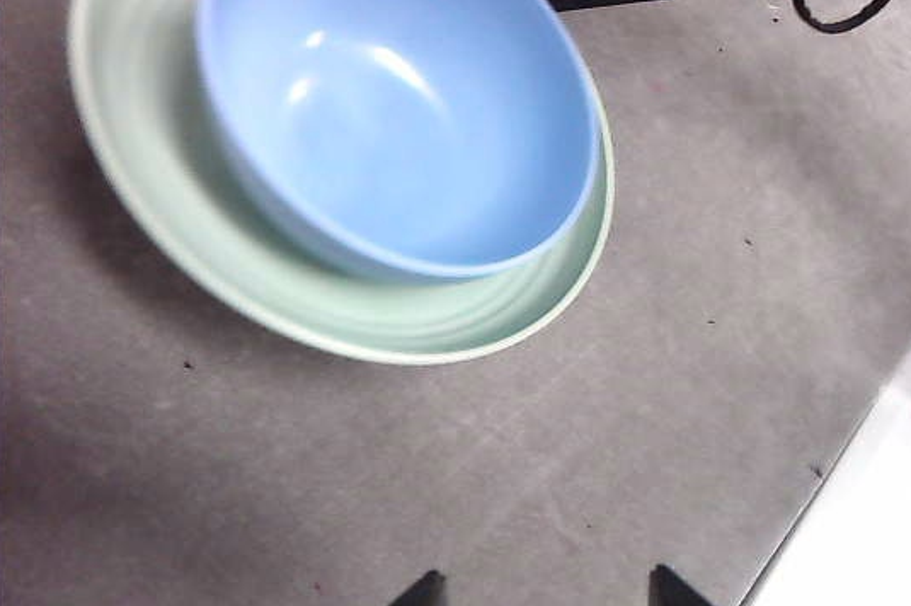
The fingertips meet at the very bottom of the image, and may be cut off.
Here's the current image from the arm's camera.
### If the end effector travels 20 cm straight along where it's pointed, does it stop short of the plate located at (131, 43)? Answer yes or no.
yes

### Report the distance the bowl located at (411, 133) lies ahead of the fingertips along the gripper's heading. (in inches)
11.0 in

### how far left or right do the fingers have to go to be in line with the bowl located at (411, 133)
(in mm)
left 67 mm

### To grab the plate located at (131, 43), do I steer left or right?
left

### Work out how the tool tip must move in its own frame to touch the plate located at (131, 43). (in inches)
left 6.8 in; up 3.9 in; forward 9.5 in

